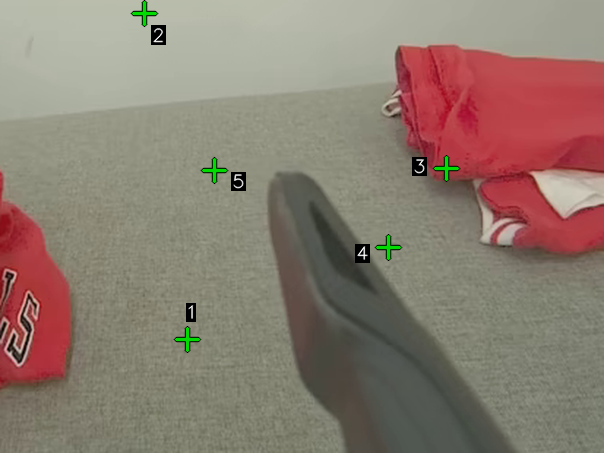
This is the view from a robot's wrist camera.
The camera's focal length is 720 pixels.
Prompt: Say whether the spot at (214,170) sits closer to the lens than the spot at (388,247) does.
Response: No

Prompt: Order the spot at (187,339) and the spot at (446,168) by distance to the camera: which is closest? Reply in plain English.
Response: Between the spot at (187,339) and the spot at (446,168), the lens is nearest to the spot at (187,339).

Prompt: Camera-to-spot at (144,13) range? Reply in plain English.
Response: Seen from the camera, the spot at (144,13) lies at a depth of 597 mm.

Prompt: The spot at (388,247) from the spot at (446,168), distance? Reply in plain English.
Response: Straight-line distance, the spot at (388,247) to the spot at (446,168): 52 mm.

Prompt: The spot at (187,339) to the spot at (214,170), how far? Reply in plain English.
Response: From the spot at (187,339) to the spot at (214,170) it is 132 mm.

